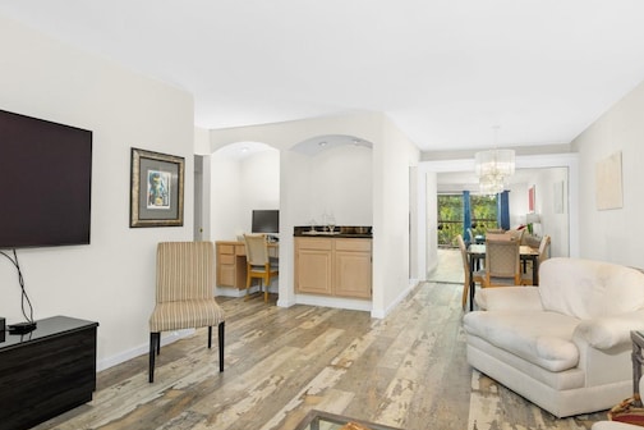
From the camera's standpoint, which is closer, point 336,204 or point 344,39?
point 344,39

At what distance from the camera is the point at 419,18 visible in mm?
2325

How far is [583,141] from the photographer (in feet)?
18.1

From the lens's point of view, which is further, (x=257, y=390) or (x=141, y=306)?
(x=141, y=306)

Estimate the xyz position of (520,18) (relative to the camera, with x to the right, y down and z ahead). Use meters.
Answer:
(1.21, -1.20, 2.32)

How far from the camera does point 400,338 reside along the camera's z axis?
3825 millimetres

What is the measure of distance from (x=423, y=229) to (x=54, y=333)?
19.0ft

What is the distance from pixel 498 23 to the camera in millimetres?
2382

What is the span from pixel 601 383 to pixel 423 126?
11.8 ft

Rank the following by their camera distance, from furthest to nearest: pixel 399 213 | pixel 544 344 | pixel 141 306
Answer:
pixel 399 213, pixel 141 306, pixel 544 344

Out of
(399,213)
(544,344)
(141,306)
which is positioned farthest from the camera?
(399,213)

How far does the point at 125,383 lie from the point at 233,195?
393 cm

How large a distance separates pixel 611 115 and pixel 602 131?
1.24ft

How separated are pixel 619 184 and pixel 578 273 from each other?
1617 mm

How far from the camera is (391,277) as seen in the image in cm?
497

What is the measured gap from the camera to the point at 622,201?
380cm

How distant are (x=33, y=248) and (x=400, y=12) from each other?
275cm

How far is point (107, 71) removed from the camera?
299 cm

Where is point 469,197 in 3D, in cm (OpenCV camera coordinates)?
(485, -57, 1254)

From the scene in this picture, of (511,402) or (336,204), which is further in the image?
(336,204)

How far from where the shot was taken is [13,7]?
2.27 meters

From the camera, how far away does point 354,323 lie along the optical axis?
4347 millimetres

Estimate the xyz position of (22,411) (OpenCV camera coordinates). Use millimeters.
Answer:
(-1621, 1061, 2113)
